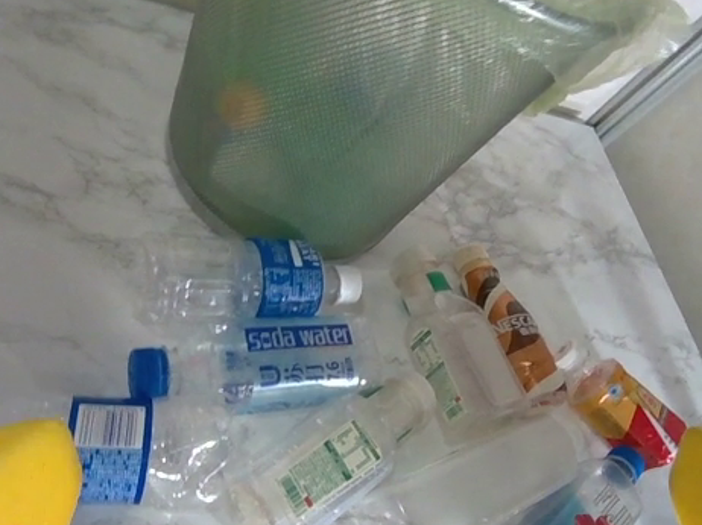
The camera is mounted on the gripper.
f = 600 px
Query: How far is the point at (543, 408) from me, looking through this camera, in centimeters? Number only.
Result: 47.0
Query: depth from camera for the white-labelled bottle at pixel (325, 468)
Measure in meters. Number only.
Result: 0.350
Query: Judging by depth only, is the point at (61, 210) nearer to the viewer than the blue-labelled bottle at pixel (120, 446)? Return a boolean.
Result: False
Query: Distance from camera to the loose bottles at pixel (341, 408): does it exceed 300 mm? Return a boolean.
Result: True
